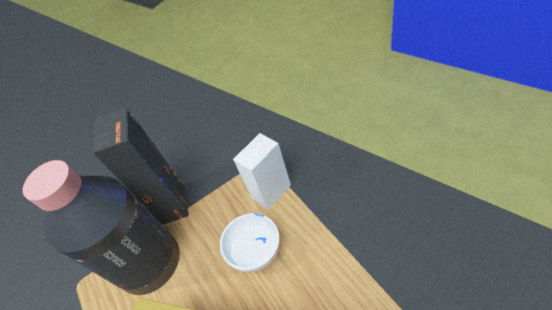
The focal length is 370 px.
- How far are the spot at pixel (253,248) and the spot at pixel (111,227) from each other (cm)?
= 12
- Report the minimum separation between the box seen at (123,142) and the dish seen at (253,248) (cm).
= 5
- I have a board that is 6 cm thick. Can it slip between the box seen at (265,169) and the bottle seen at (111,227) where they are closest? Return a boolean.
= true
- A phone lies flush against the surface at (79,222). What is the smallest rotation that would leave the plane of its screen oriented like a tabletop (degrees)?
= 56
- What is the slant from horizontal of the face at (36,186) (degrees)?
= 0
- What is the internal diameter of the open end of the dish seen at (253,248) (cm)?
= 5
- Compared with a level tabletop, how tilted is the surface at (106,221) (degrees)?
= 56
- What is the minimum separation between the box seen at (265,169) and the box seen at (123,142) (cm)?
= 6
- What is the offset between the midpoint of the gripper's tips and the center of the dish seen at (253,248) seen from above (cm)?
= 12
